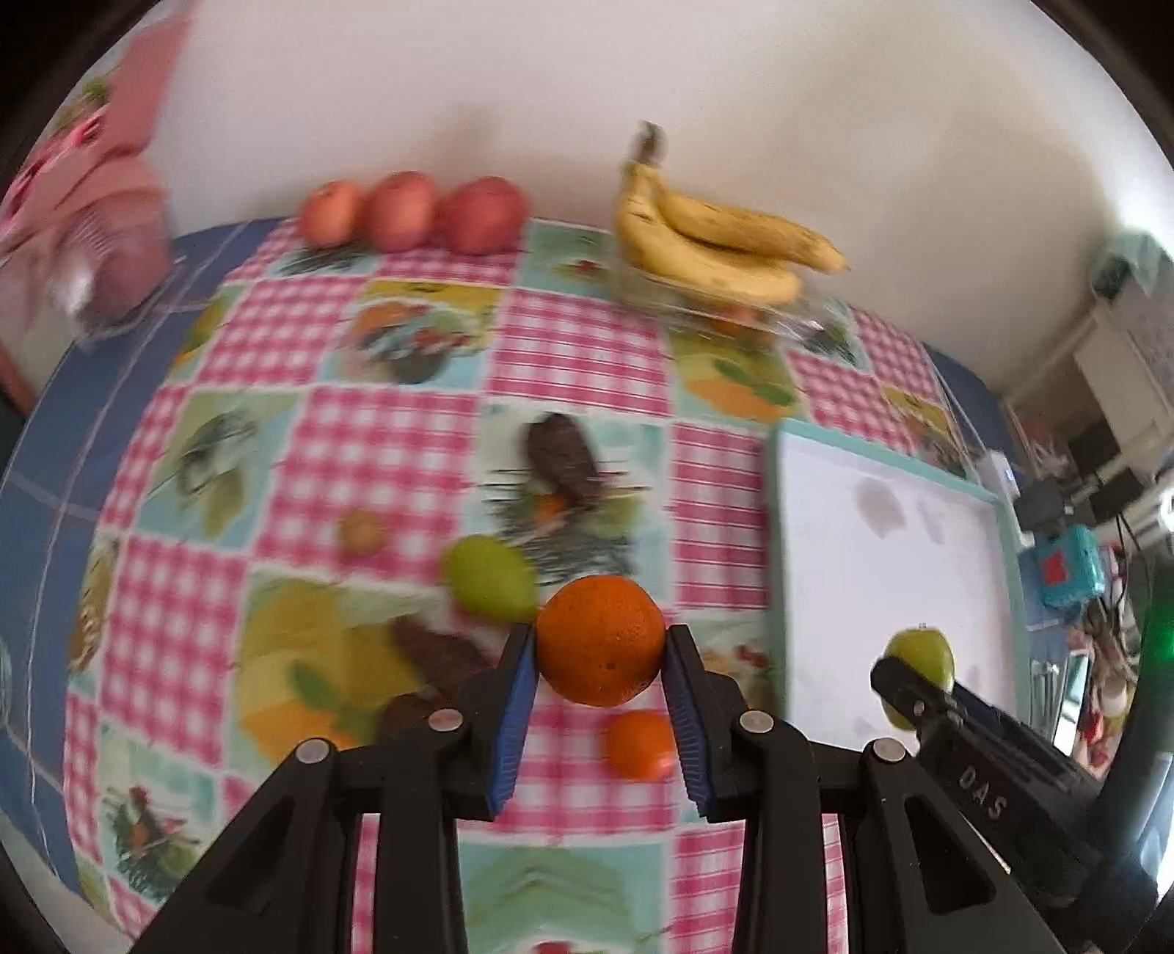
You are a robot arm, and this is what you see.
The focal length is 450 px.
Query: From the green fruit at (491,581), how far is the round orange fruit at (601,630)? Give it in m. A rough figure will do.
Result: My estimate is 0.10 m.
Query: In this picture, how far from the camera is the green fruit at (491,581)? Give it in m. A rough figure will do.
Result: About 0.20 m.
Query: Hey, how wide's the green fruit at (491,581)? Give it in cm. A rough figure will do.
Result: Looks like 4 cm.
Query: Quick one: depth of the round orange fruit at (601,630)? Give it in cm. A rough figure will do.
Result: It's roughly 11 cm from the lens.
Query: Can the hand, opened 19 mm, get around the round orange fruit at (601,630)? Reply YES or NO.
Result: NO
